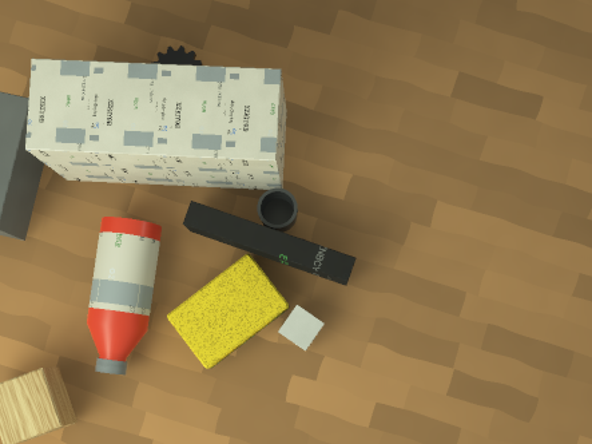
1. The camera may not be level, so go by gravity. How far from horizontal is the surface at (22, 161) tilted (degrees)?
approximately 89°
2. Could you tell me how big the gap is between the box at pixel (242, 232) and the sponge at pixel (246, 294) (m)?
approximately 0.004 m
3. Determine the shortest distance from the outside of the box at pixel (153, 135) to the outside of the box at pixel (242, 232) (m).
approximately 0.023 m
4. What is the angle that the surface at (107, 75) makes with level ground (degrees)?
approximately 0°
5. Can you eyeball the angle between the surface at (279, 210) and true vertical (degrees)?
approximately 90°
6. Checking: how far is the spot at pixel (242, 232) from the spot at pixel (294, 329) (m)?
approximately 0.107 m
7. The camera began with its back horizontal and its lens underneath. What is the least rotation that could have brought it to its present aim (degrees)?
approximately 9°
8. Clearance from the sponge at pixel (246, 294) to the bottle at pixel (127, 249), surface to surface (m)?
approximately 0.017 m
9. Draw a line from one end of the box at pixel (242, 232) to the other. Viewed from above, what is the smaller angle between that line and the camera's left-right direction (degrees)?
approximately 19°
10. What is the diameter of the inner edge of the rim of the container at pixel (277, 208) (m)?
approximately 0.033 m
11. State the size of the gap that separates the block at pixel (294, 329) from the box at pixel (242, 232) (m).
approximately 0.036 m
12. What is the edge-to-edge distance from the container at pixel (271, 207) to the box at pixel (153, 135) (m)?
approximately 0.005 m
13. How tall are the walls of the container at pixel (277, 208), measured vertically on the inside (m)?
approximately 0.037 m
